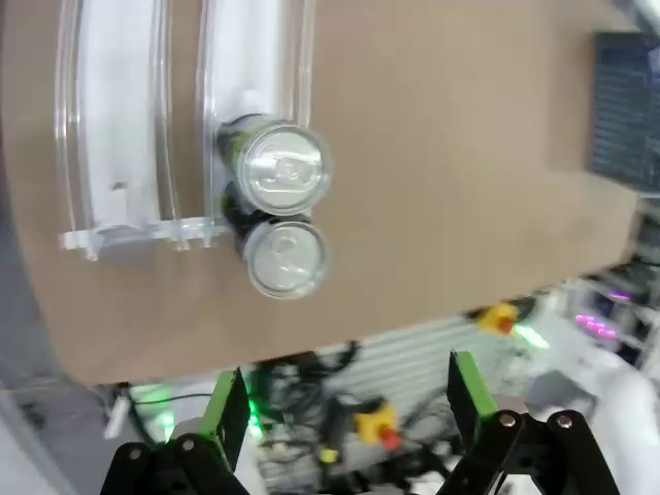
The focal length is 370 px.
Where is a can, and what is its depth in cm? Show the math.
Pixel: (278, 162)
Endpoints: (237, 183), (317, 137)
Size in the image = √((317 - 237)² + (183 - 137)²) = 92 px
Real size ≈ 5.4 cm
Depth = focal length × real size / size in the image = 370 × 5.4 / 92 = 21.7 cm
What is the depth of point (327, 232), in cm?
41.0
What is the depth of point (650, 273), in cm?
188.4
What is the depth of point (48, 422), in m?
1.239
